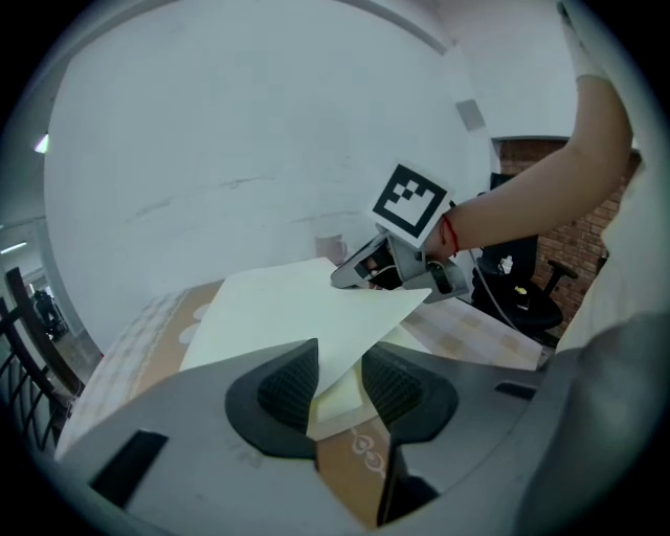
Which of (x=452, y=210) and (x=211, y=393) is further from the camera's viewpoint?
(x=452, y=210)

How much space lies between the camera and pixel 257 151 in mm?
385

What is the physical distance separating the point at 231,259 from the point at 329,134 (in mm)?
532

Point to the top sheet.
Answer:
(305, 315)

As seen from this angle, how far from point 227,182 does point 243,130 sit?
17.0cm

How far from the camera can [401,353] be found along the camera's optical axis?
2.89 inches

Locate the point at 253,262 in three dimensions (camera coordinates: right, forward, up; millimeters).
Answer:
(-278, 488, 13)

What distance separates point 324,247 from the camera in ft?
1.47

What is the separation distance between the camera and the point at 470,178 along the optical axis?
86.8cm

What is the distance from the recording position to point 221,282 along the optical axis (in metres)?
0.44

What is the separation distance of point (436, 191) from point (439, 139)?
3.135ft

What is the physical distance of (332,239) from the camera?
0.44m

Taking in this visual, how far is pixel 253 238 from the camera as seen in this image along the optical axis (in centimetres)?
46.6

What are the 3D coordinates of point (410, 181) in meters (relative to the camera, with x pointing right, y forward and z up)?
(0.066, 0.126, 0.077)

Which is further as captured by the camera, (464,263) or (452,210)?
(464,263)

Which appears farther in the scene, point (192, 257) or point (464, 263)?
point (464, 263)

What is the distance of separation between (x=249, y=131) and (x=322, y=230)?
15.99 inches

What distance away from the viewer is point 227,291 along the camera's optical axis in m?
0.23
